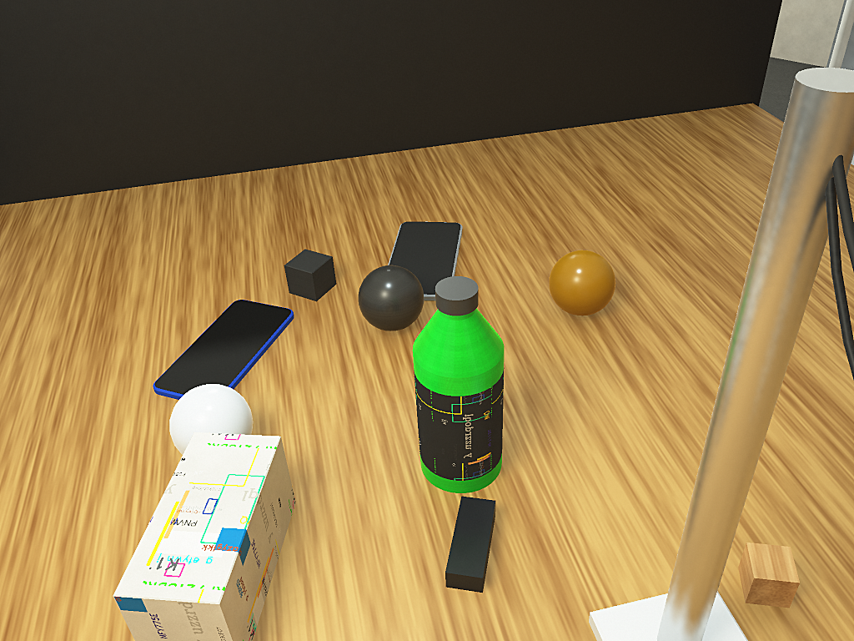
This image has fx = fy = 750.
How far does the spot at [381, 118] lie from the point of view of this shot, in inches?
Around 43.2 inches.
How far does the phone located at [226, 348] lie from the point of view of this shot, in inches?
Around 29.6 inches.
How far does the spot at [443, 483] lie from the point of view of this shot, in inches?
Around 23.6 inches.
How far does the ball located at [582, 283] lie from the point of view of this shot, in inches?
Around 29.1 inches.
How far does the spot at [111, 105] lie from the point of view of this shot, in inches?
Around 39.5 inches.
